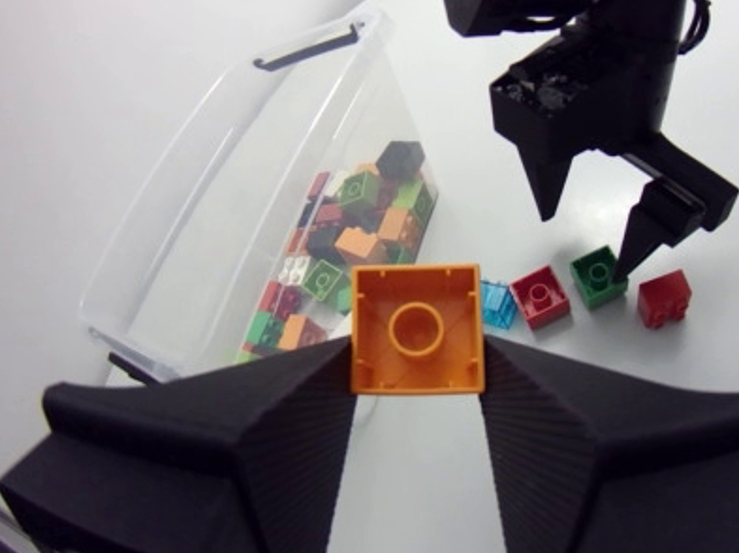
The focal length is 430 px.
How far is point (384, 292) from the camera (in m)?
0.105
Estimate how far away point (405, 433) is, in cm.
28.1
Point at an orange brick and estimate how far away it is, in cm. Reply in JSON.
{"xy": [418, 324], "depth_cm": 10.3}
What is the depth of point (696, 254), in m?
0.263
